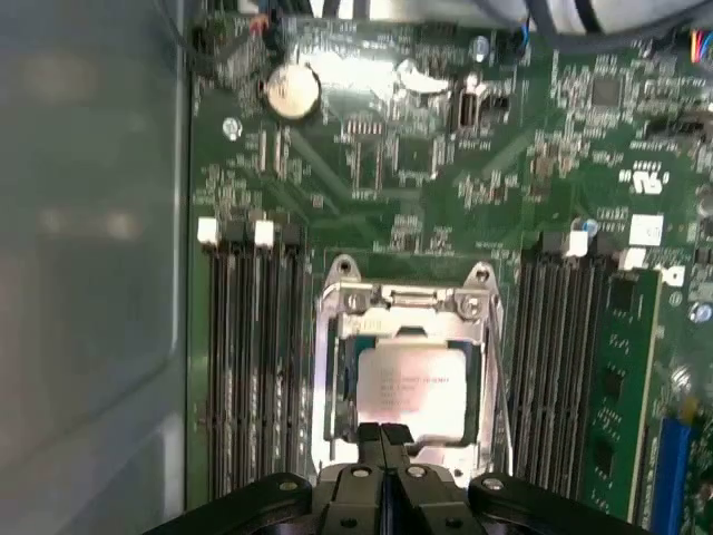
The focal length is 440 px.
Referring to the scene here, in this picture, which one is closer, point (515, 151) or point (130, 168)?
point (130, 168)

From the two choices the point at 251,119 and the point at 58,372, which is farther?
the point at 251,119

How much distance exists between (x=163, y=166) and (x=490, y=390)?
0.156 m

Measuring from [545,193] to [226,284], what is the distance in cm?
13.4

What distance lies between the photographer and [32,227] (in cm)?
9.3

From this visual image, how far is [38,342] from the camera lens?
9.7 centimetres

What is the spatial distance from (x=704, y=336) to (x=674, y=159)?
7.6 centimetres

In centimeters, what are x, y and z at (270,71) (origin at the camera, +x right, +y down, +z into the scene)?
(-3.3, -7.9, 17.2)

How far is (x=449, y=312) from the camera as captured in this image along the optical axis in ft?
0.581

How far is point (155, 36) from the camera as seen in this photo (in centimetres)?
14.6

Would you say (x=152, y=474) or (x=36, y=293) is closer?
(x=36, y=293)

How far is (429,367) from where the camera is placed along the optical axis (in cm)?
17.6

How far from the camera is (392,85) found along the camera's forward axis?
17.4 cm

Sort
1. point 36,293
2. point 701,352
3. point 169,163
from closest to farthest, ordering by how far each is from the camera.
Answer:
1. point 36,293
2. point 169,163
3. point 701,352

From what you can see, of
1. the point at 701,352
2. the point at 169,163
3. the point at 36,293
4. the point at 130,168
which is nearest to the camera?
the point at 36,293

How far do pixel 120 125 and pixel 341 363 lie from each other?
115 mm

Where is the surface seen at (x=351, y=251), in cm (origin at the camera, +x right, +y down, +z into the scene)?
(-0.1, -0.9, 18.0)

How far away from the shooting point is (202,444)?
18.6cm

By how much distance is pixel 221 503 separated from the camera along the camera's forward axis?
0.096 meters

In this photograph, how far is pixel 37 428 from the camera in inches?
3.86

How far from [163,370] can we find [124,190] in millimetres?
71

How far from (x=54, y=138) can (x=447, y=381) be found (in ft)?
0.494

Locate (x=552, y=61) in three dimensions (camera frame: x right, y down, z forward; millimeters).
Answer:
(78, -84, 174)
